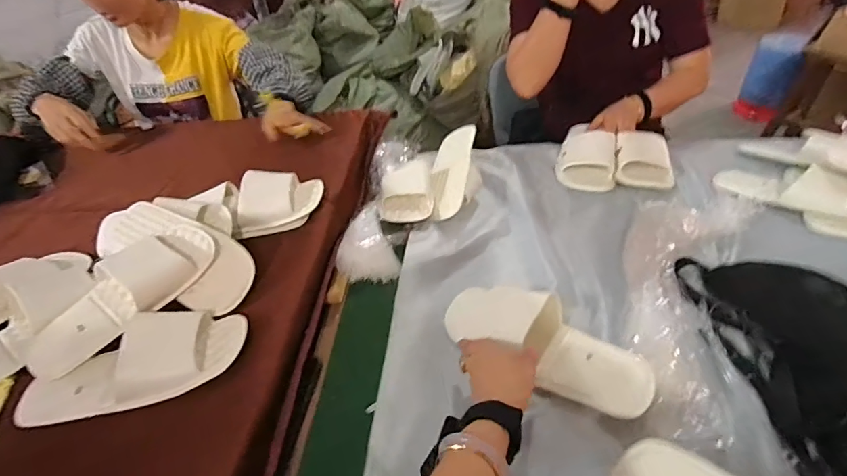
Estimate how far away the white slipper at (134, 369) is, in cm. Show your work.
Edge pixels: (16, 406), (248, 329)
Real size across the view ≈ 25.7 cm
Size in pixels = √((248 - 16)² + (406 - 329)²) = 244 px
Focal length ≈ 470 px
Distance = focal length × real size / size in pixels = 470 × 25.7 / 244 = 49.5 cm
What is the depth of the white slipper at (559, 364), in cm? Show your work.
Edge pixels: (458, 294), (653, 401)
Real size across the view ≈ 28.3 cm
Size in pixels = √((653 - 458)² + (401 - 294)²) = 222 px
Distance = focal length × real size / size in pixels = 470 × 28.3 / 222 = 59.9 cm
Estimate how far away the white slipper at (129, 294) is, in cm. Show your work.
Edge pixels: (26, 359), (205, 232)
Real size across the view ≈ 25.9 cm
Size in pixels = √((205 - 26)² + (359 - 232)²) = 219 px
Distance = focal length × real size / size in pixels = 470 × 25.9 / 219 = 55.6 cm
